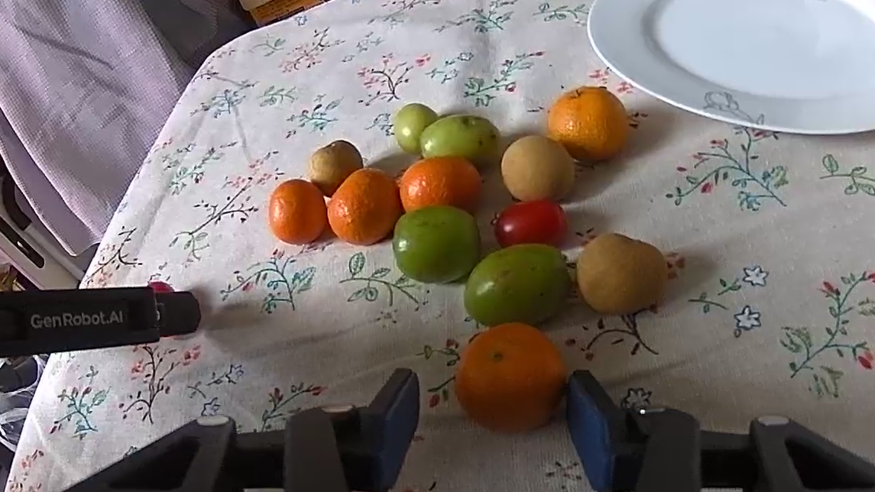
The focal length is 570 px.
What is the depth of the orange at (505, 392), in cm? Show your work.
Real size: about 3.2 cm
Edges: (493, 429), (528, 325)
Size in pixels = sqrt((528 - 493)^2 + (429 - 325)^2) = 110 px
Depth = focal length * real size / size in pixels = 570 * 3.2 / 110 = 16.6 cm
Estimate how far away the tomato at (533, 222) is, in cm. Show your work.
Real size: about 2.6 cm
Edges: (494, 224), (566, 221)
Size in pixels = sqrt((566 - 494)^2 + (224 - 221)^2) = 72 px
Depth = focal length * real size / size in pixels = 570 * 2.6 / 72 = 20.6 cm
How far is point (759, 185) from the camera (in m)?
0.206
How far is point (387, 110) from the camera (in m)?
0.313
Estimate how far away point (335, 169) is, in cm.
25.2
